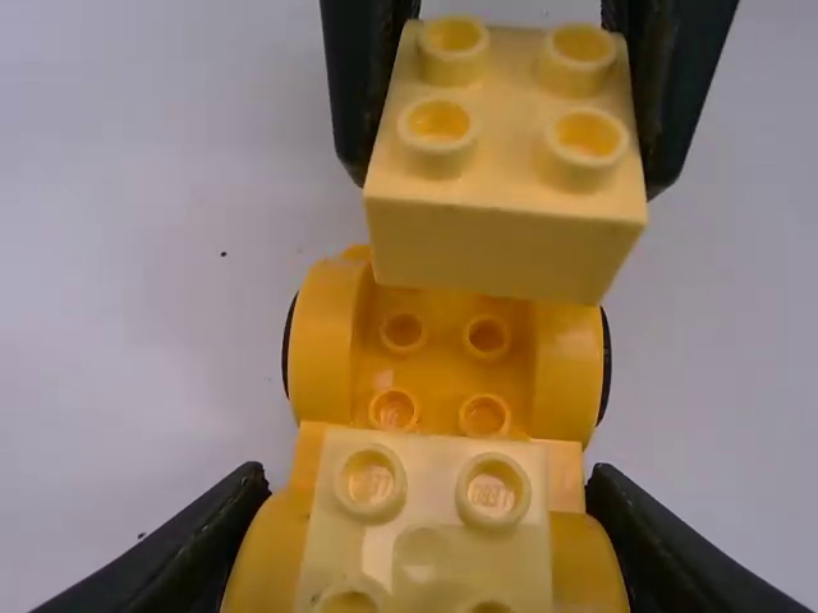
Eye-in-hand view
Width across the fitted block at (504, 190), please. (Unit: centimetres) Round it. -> 3 centimetres
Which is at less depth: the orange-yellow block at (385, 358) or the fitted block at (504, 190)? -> the fitted block
